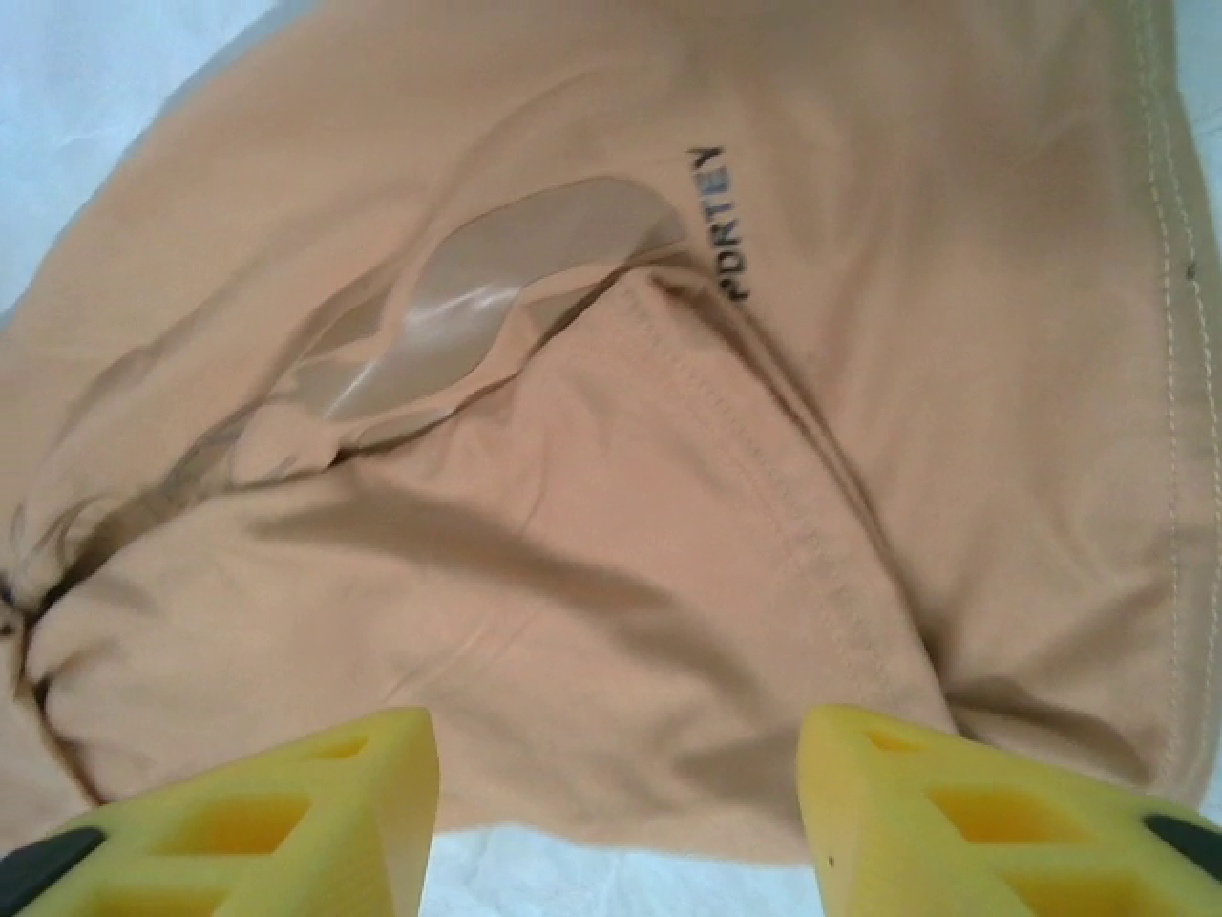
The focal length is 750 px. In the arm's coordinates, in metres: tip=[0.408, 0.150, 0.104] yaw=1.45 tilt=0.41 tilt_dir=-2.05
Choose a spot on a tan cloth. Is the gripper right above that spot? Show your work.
Tan cloth: pixel (608, 383)
Going straight down, the gripper lands at: (759, 499)
Error right in the image ≈ -0.037 m
Error up in the image ≈ 0.026 m
Image right, in the arm's axes = (cos(yaw), sin(yaw)) = (cos(1.45), sin(1.45)) = (0.121, 0.993)
Image up, in the arm's axes = (-sin(yaw), cos(yaw)) = (-0.993, 0.121)
Move = error right × image right + error up × image up = -0.037 × (0.121, 0.993) + 0.026 × (-0.993, 0.121) = (-0.030, -0.034) m
Goal = tip + move = (0.408, 0.150) + (-0.030, -0.034) = (0.378, 0.116) m
Distance to move = √((-0.030)² + (-0.034)²) = 0.045 m
Lined up (within 0.02 m)? 0.045 ≥ 0.02, so no
